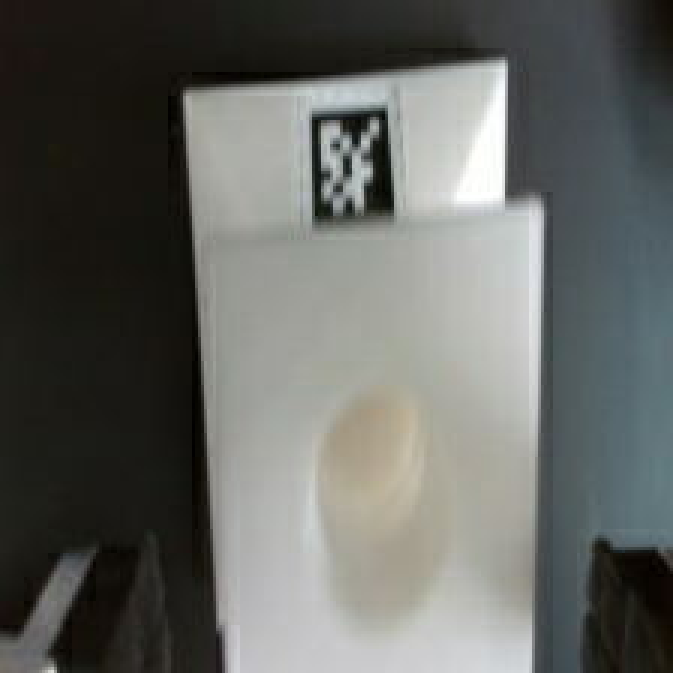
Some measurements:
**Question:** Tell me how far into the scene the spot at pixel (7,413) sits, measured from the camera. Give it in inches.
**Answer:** 5.7

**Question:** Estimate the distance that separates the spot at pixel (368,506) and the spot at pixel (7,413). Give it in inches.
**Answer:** 4.5

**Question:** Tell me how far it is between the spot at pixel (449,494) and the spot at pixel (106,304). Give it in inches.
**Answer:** 4.2

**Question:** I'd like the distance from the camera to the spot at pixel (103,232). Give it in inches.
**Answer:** 5.5

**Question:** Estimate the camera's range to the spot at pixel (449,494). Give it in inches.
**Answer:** 3.4

